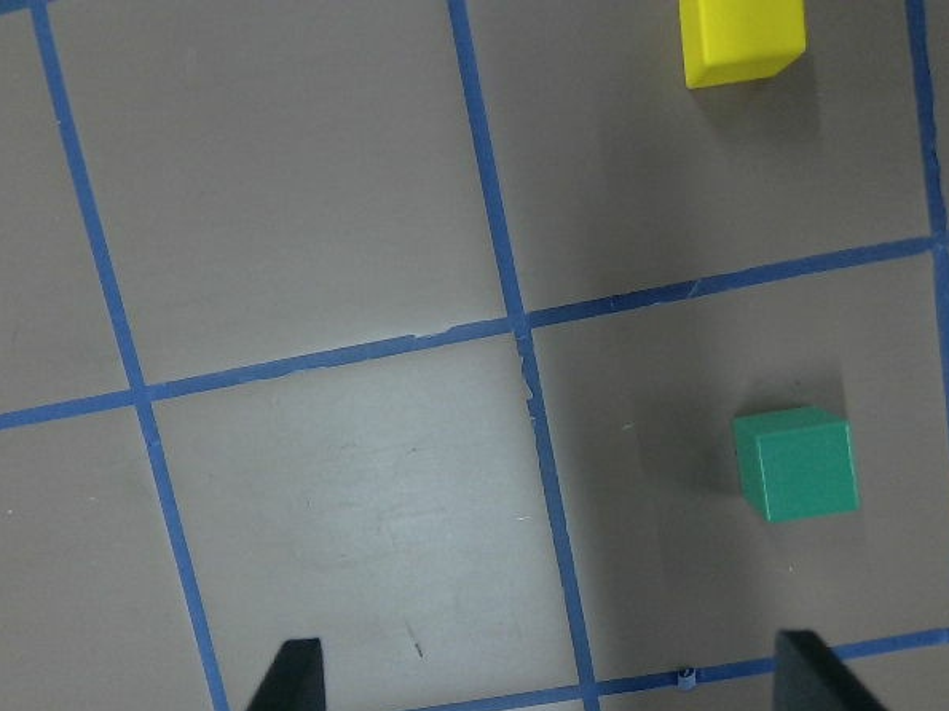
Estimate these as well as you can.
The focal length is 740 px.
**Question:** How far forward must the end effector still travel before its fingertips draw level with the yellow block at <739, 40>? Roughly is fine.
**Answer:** 22 cm forward.

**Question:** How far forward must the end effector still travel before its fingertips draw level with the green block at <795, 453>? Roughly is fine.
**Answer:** 23 cm forward.

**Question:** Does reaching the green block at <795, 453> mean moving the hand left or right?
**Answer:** Hmm, right.

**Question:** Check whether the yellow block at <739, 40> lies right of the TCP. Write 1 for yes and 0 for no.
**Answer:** 1

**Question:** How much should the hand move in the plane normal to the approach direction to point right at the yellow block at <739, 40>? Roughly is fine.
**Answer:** Shift 11 cm right and 20 cm up.

